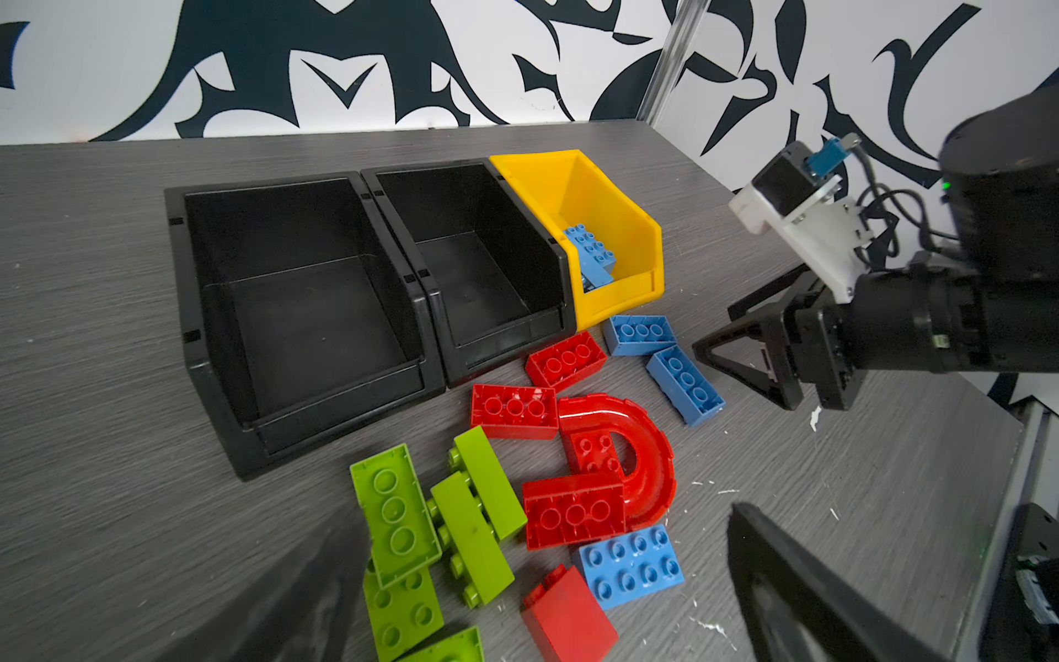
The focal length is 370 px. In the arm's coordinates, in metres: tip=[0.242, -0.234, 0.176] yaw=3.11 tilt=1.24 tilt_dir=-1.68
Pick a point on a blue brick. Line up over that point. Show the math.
Blue brick: at (689, 391)
Going straight down, the gripper lands at: (469, 623)
Offset right in the picture ≈ 0.175 m
Offset up in the picture ≈ 0.156 m
Picture right, in the arm's axes = (cos(yaw), sin(yaw)) = (cos(3.11), sin(3.11)) = (-1.000, 0.032)
Picture up, in the arm's axes = (-sin(yaw), cos(yaw)) = (-0.032, -1.000)
Move = offset right × picture right + offset up × picture up = 0.175 × (-1.000, 0.032) + 0.156 × (-0.032, -1.000) = (-0.180, -0.150) m
New position = tip + move = (0.242, -0.234) + (-0.180, -0.150) = (0.062, -0.384) m
Length of the move = √((-0.180)² + (-0.150)²) = 0.234 m
Lined up before the move (within 0.02 m)? 0.234 ≥ 0.02, so no
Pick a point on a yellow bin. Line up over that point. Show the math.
Yellow bin: at (560, 185)
Going straight down, the gripper lands at: (469, 623)
Offset right in the picture ≈ 0.053 m
Offset up in the picture ≈ 0.382 m
Picture right, in the arm's axes = (cos(yaw), sin(yaw)) = (cos(3.11), sin(3.11)) = (-1.000, 0.032)
Picture up, in the arm's axes = (-sin(yaw), cos(yaw)) = (-0.032, -1.000)
Move = offset right × picture right + offset up × picture up = 0.053 × (-1.000, 0.032) + 0.382 × (-0.032, -1.000) = (-0.065, -0.380) m
New position = tip + move = (0.242, -0.234) + (-0.065, -0.380) = (0.177, -0.614) m
Length of the move = √((-0.065)² + (-0.380)²) = 0.386 m
Lined up before the move (within 0.02 m)? 0.386 ≥ 0.02, so no
